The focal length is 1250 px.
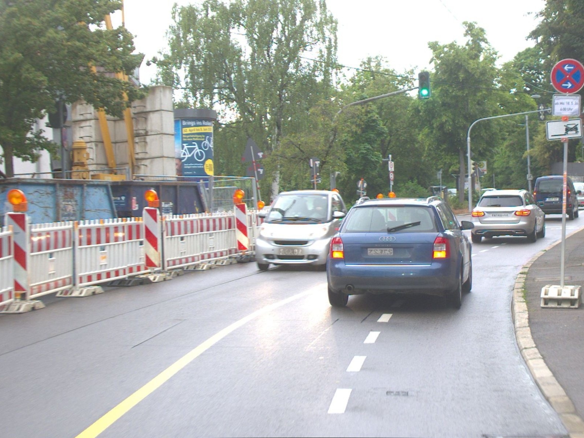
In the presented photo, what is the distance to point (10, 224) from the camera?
18511 millimetres

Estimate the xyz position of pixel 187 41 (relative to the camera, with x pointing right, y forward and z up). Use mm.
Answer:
(-4674, 56168, 7897)

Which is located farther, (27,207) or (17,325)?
(27,207)

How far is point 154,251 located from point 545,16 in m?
9.19

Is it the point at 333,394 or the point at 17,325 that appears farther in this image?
the point at 17,325

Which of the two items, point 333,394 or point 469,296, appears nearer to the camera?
point 333,394

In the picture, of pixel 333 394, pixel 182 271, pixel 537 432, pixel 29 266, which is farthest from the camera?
pixel 182 271

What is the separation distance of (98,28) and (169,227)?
251 inches

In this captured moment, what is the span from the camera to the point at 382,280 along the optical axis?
15.0 m

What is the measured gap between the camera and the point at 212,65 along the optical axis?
56.0 m

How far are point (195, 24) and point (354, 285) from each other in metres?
44.0

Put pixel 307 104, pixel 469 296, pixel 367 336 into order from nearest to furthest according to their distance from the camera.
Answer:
pixel 367 336 → pixel 469 296 → pixel 307 104

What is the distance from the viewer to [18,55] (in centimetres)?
2402

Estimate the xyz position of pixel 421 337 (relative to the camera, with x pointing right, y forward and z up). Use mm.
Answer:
(1384, 13362, -1254)

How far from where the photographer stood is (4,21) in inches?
960

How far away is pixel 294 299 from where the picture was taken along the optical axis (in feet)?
57.0

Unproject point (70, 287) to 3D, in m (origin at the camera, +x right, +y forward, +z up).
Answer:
(-3.17, 17.92, -0.98)

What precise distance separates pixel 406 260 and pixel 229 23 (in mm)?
43268

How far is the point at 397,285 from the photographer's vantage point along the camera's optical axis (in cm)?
1497

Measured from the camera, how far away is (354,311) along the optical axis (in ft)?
51.6

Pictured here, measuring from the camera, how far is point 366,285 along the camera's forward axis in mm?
15082

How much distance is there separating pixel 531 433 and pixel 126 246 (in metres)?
13.0

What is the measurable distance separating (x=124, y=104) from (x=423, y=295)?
44.1 ft
